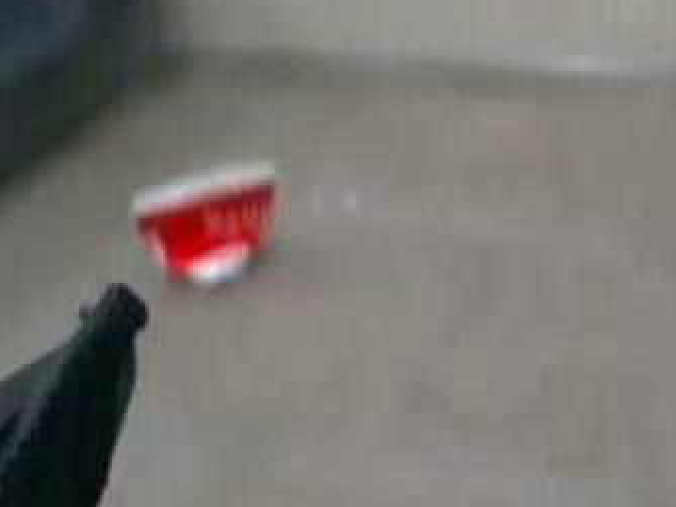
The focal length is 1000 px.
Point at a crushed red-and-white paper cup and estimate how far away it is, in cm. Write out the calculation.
Location: (204, 224)
Opposite edges: (146, 243), (271, 214)
Apparent size = sqrt((271 - 146)**2 + (243 - 214)**2) = 128 px
True size ~ 13.4 cm
Depth = focal length * true size / apparent size = 1000 * 13.4 / 128 = 104.7 cm
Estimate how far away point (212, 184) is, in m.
1.074
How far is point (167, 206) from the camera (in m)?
1.063
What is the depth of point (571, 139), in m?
1.329
